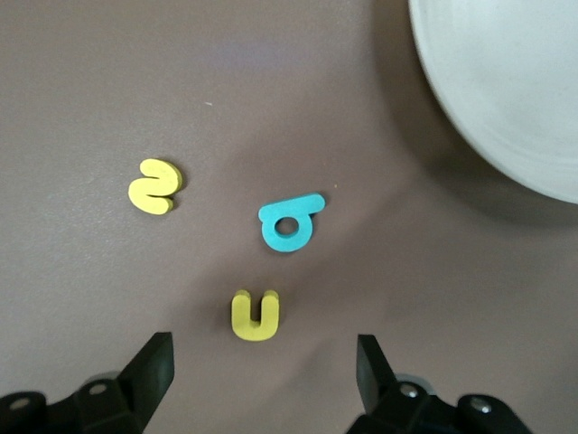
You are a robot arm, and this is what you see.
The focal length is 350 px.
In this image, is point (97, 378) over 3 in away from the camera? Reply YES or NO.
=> YES
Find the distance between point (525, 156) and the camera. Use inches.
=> 6.4 in
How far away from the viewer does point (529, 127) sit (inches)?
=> 6.6 in
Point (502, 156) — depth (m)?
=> 0.154 m
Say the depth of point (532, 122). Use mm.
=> 167 mm
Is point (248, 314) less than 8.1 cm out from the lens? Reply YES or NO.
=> NO
